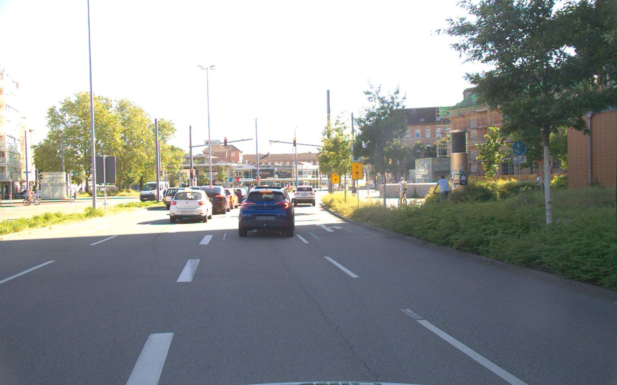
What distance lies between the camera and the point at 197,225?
22023 millimetres

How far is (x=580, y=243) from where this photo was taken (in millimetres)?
7981

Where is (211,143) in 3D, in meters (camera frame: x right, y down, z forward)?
(-10.08, -4.31, 51.41)

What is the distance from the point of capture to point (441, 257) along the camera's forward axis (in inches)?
450

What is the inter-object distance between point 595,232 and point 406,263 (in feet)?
12.1

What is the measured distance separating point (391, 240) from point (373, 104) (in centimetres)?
788

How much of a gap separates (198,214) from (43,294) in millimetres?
15656

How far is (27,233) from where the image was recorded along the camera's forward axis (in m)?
17.3

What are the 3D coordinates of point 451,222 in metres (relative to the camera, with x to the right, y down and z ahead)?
(3.39, 0.77, 12.69)

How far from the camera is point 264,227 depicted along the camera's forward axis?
53.3 feet

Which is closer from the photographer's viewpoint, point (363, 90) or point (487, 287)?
point (487, 287)

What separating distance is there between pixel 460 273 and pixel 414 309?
3024 millimetres

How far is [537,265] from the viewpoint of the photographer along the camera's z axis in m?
9.45

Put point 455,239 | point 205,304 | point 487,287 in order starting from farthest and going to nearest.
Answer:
point 455,239
point 487,287
point 205,304

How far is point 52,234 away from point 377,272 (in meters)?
12.7

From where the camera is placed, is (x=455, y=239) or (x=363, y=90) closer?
(x=455, y=239)

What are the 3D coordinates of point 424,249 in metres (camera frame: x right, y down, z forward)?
(2.80, 1.44, 13.14)

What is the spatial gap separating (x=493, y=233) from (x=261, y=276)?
526 centimetres

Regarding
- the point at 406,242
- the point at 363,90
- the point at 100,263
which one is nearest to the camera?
the point at 100,263

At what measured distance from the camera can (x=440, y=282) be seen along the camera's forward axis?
8563 mm

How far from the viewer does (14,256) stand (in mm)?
11884

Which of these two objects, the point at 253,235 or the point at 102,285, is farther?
the point at 253,235

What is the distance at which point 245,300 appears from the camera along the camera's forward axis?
7.19 m
